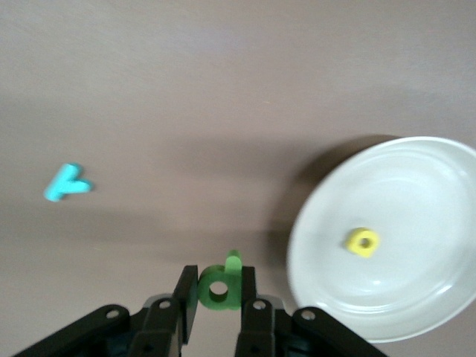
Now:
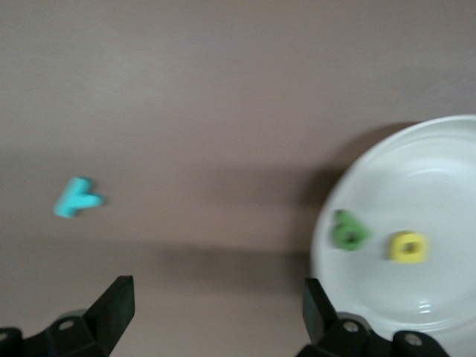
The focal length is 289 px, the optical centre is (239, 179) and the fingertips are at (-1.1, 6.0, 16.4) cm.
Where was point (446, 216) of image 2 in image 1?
[399, 218]
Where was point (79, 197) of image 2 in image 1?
[69, 183]
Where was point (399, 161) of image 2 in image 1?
[371, 168]
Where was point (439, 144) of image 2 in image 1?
[409, 158]
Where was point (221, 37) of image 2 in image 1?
[219, 38]
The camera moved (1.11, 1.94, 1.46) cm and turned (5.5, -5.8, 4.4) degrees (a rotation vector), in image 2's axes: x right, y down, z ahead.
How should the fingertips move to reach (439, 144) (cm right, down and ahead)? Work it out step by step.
In image 1: (409, 158)
Lens distortion: small
Corrected for the turn = (409, 158) rotated by (-5.5, 5.8, -4.4) degrees = (449, 170)
Disparity in y = 170 − 144 = 26 px
Pixels from centre = 170 − 179 = -9 px
Depth = (focal length × move down − pixels from centre × move ahead) / disparity = (289 × 1.94 − (-9) × 1.46) / 26 = (560.66 − (-13.14)) / 26 = 573.8 / 26 = 22.1 cm
Right of the camera ≈ 15.5 cm
Down from the camera ≈ -2.7 cm
From the fingertips = (right, down, depth) − fingertips = (15.5, -2.7, 22.1) − (-1.1, 6.0, 16.4) = (16.6, -8.7, 5.7) cm
Between the fingers? no
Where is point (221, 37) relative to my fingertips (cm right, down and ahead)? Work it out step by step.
In image 1: (219, 38)
Lens distortion: small
Corrected for the turn = (219, 38) rotated by (-5.5, 5.8, -4.4) degrees = (239, 72)
Disparity in y = 72 − 37 = 35 px
Pixels from centre = 72 − 179 = -107 px
Depth = (focal length × move down − pixels from centre × move ahead) / disparity = (289 × 1.94 − (-107) × 1.46) / 35 = (560.66 − (-156.22)) / 35 = 716.88 / 35 = 20.5 cm
Right of the camera = (x − centre x) × depth / focal length = (221 − 239) × 20.5 / 289 = -1.3 cm
Down from the camera = (y − centre y) × depth / focal length = (37 − 179) × 20.5 / 289 = -10.1 cm
From the fingertips = (right, down, depth) − fingertips = (-1.3, -10.1, 20.5) − (-1.1, 6.0, 16.4) = (-0.2, -16.1, 4.1) cm
Between the fingers? no
